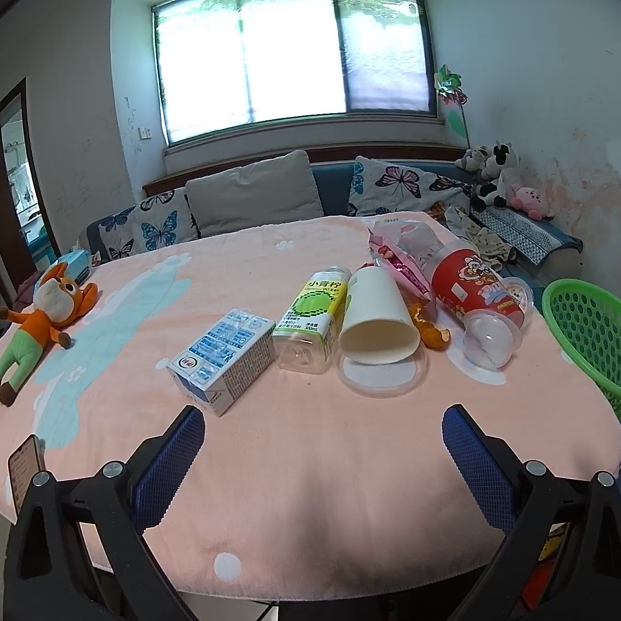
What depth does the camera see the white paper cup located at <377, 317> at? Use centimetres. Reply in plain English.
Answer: The white paper cup located at <377, 317> is at a depth of 24.4 centimetres.
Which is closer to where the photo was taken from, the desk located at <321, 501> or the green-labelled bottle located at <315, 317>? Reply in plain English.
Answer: Looking at the desk located at <321, 501> and the green-labelled bottle located at <315, 317>, the camera sits closer to the desk.
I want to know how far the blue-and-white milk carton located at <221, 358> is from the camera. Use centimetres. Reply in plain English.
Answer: The camera is separated from the blue-and-white milk carton located at <221, 358> by 26.4 centimetres.
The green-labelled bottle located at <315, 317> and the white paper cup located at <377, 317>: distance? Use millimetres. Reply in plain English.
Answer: A string stretched from the green-labelled bottle located at <315, 317> to the white paper cup located at <377, 317> would measure 72 millimetres.
